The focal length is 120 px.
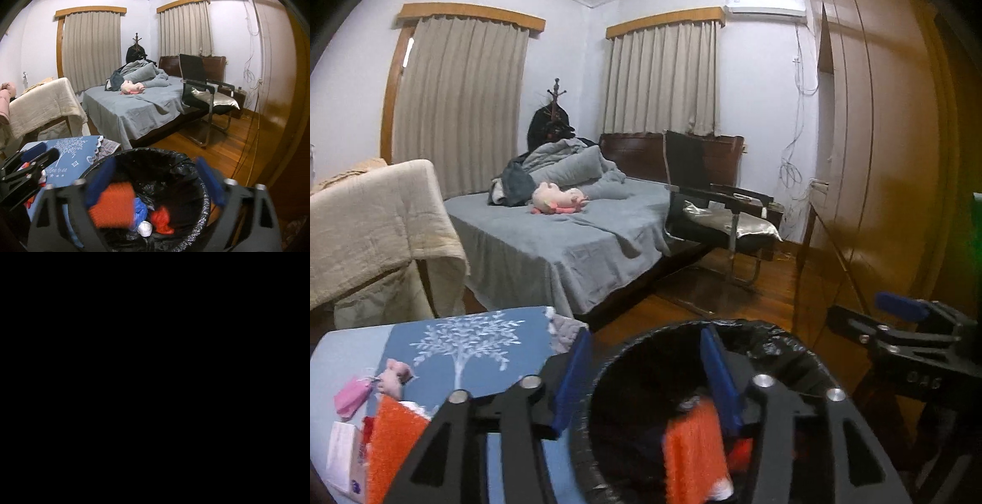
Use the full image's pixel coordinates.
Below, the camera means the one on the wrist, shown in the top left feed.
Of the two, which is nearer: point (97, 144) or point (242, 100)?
point (97, 144)

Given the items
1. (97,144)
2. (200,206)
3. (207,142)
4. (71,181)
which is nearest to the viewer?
(200,206)

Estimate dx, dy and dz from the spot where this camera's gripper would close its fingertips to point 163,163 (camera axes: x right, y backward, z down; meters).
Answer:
(0.024, -0.217, 0.072)

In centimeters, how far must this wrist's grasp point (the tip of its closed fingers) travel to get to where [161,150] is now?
22.9

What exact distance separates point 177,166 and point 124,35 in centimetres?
332.6

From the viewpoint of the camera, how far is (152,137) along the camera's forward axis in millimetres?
1186

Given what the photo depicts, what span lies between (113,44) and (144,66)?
1.619 meters

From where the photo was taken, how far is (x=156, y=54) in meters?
2.872

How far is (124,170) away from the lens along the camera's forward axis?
36.6 centimetres

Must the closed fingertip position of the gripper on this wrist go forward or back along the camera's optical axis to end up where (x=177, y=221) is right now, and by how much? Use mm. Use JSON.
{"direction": "forward", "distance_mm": 98}

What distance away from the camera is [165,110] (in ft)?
3.792

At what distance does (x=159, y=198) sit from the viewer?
13.36 inches

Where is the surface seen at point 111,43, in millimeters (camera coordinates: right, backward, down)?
(-1075, -2219, -2030)

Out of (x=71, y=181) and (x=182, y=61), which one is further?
(x=182, y=61)

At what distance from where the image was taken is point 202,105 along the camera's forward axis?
42.02 inches

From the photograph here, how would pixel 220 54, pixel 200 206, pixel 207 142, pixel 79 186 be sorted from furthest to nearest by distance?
pixel 220 54, pixel 207 142, pixel 200 206, pixel 79 186

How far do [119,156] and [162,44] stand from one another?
3131 mm

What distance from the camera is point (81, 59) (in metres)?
1.926

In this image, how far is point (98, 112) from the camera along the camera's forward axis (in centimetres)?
132.2

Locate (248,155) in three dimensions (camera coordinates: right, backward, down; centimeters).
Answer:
(99.3, -95.7, 29.8)

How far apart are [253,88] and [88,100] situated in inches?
112.25

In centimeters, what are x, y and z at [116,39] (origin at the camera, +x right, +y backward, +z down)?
(-97.3, -224.3, -218.1)

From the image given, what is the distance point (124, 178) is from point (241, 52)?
2501 mm

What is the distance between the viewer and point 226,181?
0.235 ft

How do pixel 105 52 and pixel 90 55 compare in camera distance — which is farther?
pixel 105 52

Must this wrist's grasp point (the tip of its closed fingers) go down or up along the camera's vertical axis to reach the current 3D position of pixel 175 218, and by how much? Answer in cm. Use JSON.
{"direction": "down", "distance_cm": 20.6}

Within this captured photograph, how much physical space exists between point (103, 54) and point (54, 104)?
2304 millimetres
